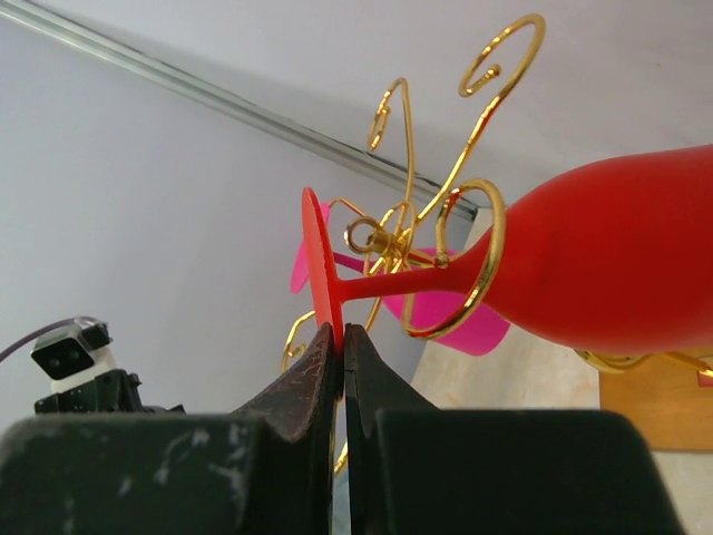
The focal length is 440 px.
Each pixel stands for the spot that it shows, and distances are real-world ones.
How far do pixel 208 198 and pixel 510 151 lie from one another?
1.641 feet

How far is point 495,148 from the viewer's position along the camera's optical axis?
548 millimetres

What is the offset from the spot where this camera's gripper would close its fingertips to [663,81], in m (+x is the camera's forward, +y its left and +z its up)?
(0.158, -0.222, 0.155)

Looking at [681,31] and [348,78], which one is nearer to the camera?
[681,31]

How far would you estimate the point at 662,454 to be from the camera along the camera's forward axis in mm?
378

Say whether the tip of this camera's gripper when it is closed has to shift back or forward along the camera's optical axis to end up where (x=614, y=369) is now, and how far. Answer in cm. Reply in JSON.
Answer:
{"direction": "forward", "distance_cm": 15.3}

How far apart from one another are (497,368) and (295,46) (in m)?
0.490

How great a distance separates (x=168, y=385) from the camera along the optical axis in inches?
30.95

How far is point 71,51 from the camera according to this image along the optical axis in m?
0.678

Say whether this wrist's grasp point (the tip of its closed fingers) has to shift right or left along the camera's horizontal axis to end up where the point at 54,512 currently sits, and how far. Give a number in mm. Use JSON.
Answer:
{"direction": "left", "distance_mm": 17}

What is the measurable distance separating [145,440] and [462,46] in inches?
15.51

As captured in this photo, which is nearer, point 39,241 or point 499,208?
point 499,208

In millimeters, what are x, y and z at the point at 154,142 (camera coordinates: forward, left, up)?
(725, 338, 216)

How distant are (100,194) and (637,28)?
747 mm

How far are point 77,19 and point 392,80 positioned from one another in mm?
518

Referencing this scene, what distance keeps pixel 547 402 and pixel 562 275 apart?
0.455m

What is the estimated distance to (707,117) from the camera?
12.74 inches

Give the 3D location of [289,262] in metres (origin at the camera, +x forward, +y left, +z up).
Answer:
(0.810, 0.124, 0.016)

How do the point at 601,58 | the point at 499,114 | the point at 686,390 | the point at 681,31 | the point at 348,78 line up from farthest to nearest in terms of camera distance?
the point at 348,78 → the point at 499,114 → the point at 686,390 → the point at 601,58 → the point at 681,31

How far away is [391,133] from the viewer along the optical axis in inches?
25.29

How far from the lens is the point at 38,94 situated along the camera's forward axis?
0.675 metres

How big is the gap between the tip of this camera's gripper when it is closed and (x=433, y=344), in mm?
680

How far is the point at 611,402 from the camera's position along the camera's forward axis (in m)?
0.418

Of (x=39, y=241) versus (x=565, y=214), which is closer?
(x=565, y=214)

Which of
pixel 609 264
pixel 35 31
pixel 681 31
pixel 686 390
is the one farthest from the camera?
pixel 35 31

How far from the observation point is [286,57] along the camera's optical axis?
1.665 feet

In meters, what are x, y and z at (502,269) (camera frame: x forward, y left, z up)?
(0.132, -0.044, 0.001)
